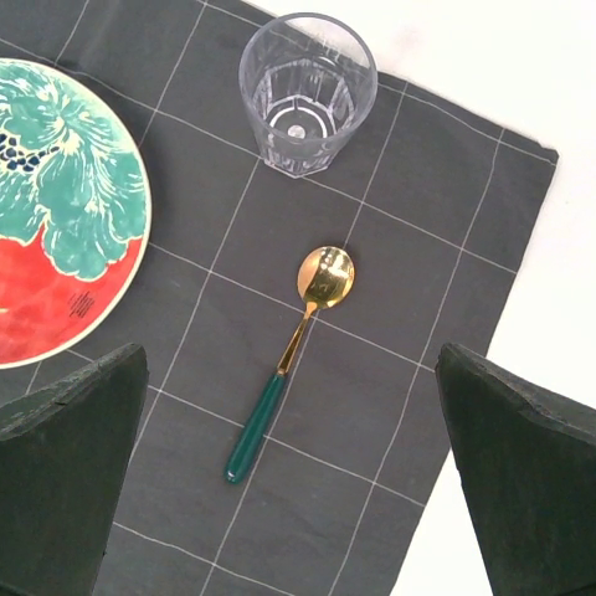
Are my finger tips less than 60 cm off from the plate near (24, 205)?
[A] No [B] Yes
Answer: [B]
How far must the fingertips go to be at the spoon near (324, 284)?
[A] 21 cm [B] 14 cm [C] 31 cm [D] 47 cm
Answer: [A]
Is the tool tip closer to the green handle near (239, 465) or the dark grey checked cloth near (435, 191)?
[A] the dark grey checked cloth [B] the green handle
Answer: [B]
